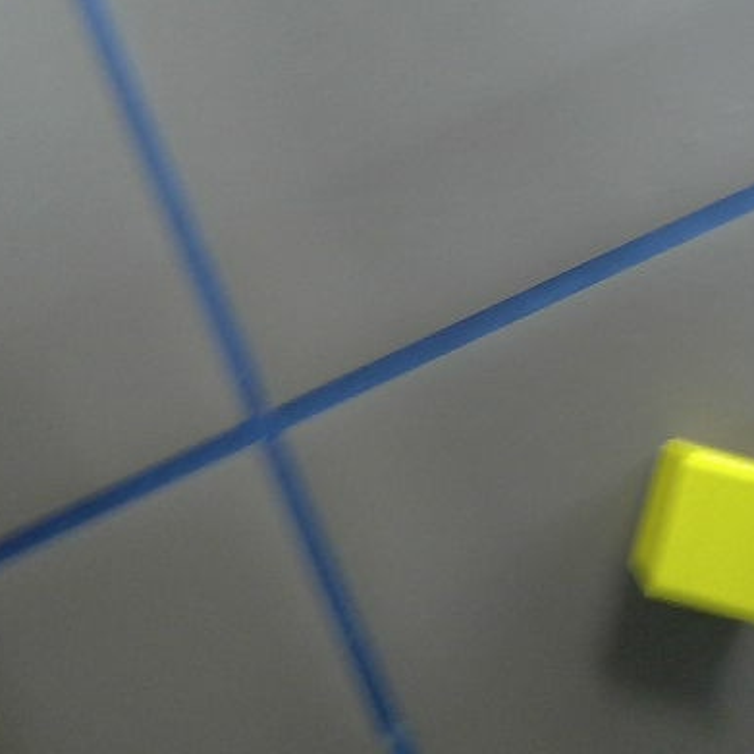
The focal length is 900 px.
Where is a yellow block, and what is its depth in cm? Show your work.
Location: (729, 521)
Edge pixels: (707, 609), (746, 458)
Span in the image = √((746 − 707)² + (609 − 458)²) = 156 px
Physical span ≈ 5.4 cm
Distance from the camera = focal length × physical span ÷ span in the image = 900 × 5.4 ÷ 156 = 31.2 cm
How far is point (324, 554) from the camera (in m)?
0.362
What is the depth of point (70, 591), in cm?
36.3
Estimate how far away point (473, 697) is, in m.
0.357
